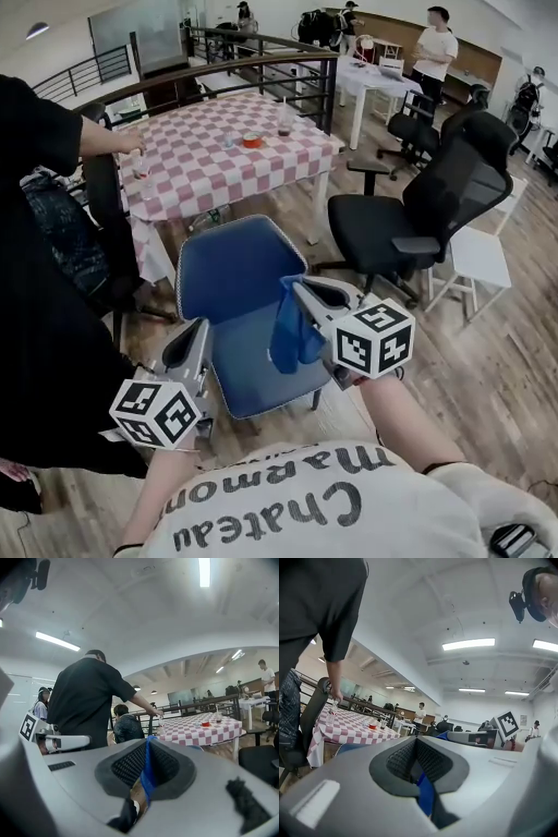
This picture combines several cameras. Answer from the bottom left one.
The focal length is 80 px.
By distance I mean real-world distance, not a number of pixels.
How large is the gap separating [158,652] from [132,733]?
207.5 centimetres

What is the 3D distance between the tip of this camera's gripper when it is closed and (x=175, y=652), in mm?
2269

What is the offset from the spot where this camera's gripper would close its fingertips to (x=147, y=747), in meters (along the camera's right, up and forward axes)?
(0.005, -0.019, 0.002)

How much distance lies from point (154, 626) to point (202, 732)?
296.4cm

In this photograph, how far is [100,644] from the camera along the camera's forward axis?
261.1cm

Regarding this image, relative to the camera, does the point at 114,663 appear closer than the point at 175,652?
No

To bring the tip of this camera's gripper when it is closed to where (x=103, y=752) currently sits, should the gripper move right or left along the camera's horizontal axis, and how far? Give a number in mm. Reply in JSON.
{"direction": "left", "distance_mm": 41}

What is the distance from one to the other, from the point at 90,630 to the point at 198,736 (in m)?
3.566

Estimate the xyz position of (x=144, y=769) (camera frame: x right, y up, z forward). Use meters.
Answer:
(0.004, -0.105, 0.097)

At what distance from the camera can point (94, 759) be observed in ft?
0.173

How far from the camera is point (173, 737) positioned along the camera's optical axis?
77.8 centimetres

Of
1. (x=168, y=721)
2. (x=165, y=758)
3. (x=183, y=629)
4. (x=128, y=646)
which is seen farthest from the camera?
(x=128, y=646)

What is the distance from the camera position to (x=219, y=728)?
0.572 metres

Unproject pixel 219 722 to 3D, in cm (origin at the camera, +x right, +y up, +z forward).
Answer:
(96.3, -30.8, 70.6)

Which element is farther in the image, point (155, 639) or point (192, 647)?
point (155, 639)

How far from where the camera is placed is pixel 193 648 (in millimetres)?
1577

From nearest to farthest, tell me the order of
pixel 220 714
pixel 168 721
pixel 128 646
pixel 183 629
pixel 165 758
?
pixel 165 758
pixel 220 714
pixel 168 721
pixel 183 629
pixel 128 646

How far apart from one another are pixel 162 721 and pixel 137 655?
85.23 inches

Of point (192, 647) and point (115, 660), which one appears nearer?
point (192, 647)

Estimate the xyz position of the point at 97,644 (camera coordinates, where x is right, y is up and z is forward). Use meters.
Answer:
(-1.559, 1.936, 2.572)

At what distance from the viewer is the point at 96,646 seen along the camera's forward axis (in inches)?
104.89

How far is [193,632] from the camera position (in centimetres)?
157.2

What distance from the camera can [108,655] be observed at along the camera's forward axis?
2.972 metres

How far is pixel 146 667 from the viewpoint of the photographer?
215.7 cm

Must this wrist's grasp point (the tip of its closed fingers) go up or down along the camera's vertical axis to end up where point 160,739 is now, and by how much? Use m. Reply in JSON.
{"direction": "down", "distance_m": 0.411}

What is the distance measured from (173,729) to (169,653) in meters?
1.825

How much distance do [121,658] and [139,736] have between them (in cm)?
252.0
